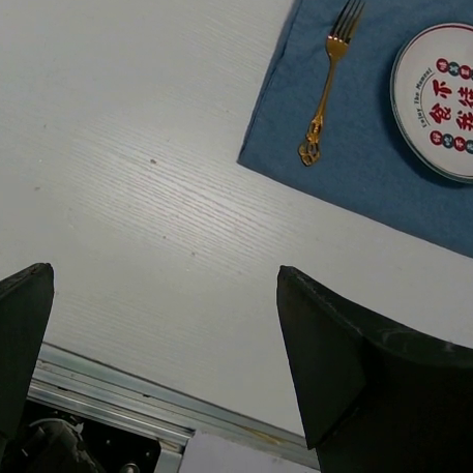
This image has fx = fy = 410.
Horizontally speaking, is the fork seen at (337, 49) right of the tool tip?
Yes
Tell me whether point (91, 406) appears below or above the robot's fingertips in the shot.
Below
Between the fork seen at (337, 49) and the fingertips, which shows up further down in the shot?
The fingertips
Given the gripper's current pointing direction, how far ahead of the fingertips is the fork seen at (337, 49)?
38.3 cm
